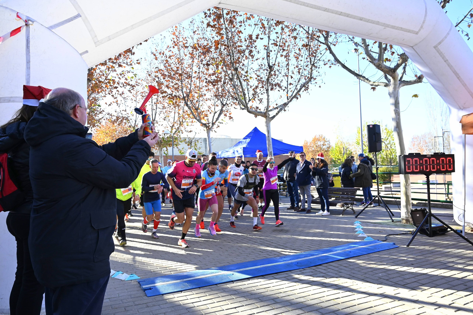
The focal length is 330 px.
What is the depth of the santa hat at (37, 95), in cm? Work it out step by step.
Edge pixels: (22, 89), (51, 89)
Physical span ≈ 24.7 cm
Apparent span = 51 - 22 = 29 px
Depth = focal length × physical span / apparent span = 330 × 24.7 / 29 = 281.1 cm
